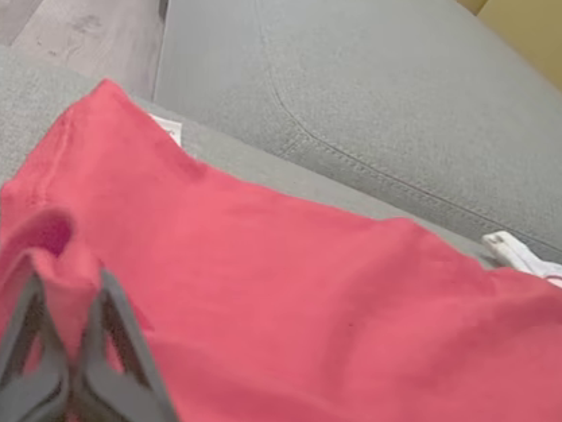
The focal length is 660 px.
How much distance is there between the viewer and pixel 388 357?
239 mm

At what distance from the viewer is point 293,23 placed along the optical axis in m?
0.746

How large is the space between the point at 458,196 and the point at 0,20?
3.211 ft

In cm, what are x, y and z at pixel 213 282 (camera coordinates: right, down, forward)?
(-2.2, 2.4, 22.4)

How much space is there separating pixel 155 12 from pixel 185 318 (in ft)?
5.338

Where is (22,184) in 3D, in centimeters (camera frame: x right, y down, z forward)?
(-8.2, -0.9, 20.4)

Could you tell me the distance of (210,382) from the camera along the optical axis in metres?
0.175

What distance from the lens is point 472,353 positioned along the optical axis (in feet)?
0.881

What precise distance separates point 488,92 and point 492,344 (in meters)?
0.540

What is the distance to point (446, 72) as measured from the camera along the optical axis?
0.773m

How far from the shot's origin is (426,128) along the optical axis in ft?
2.003

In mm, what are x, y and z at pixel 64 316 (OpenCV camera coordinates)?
(-29, 15, 87)

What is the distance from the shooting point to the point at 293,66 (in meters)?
0.646

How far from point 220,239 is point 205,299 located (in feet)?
0.124

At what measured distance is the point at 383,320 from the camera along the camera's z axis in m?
0.256

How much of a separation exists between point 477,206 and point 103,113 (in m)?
0.390

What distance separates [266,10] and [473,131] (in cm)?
28.1

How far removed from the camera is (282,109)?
1.889ft
